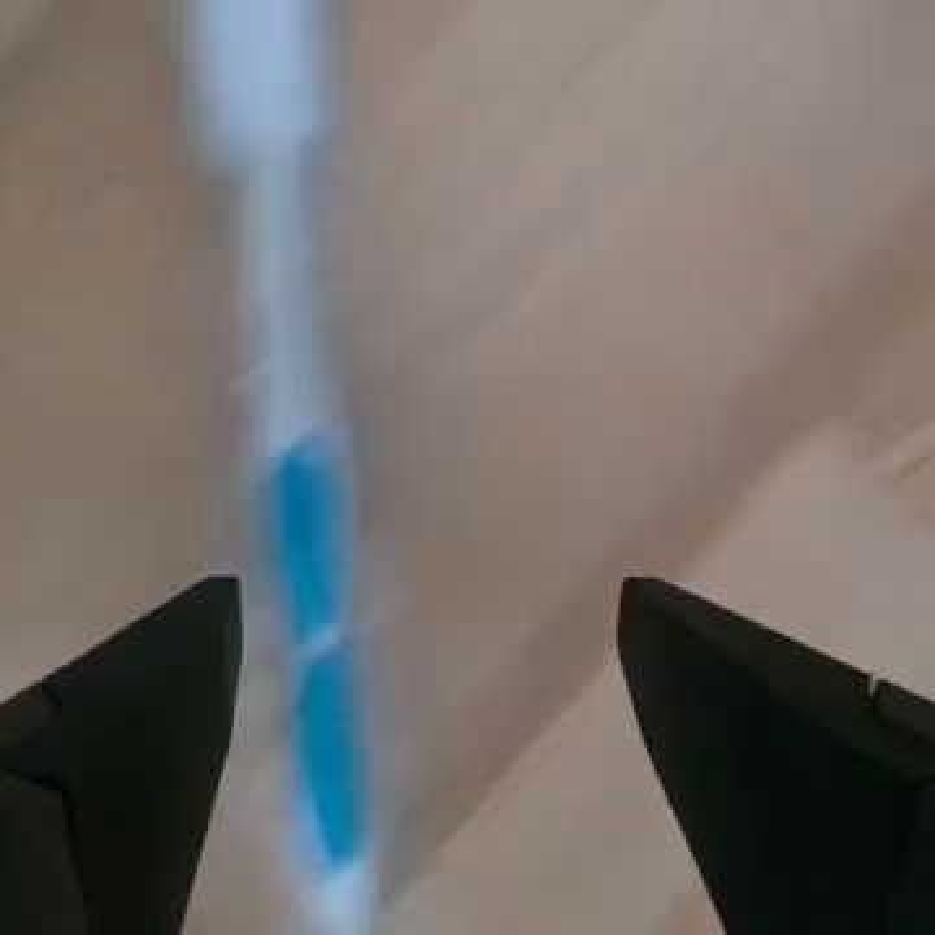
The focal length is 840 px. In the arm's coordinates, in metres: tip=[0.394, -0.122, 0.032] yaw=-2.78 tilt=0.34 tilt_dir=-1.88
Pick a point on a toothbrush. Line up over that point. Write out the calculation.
Toothbrush: pixel (258, 74)
Spot straight below the gripper: (383, 576)
Offset right in the picture ~ -0.020 m
Offset up in the picture ~ 0.077 m
Picture right, in the arm's axes = (cos(yaw), sin(yaw)) = (cos(-2.78), sin(-2.78)) = (-0.935, -0.354)
Picture up, in the arm's axes = (-sin(yaw), cos(yaw)) = (0.354, -0.935)
Move = offset right * picture right + offset up * picture up = -0.020 * (-0.935, -0.354) + 0.077 * (0.354, -0.935) = (0.046, -0.065) m
New position = tip + move = (0.394, -0.122) + (0.046, -0.065) = (0.440, -0.187) m
Distance to move = sqrt(0.046**2 + (-0.065)**2) = 0.080 m
Lined up before the move (within 0.02 m)? 0.080 >= 0.02, so no
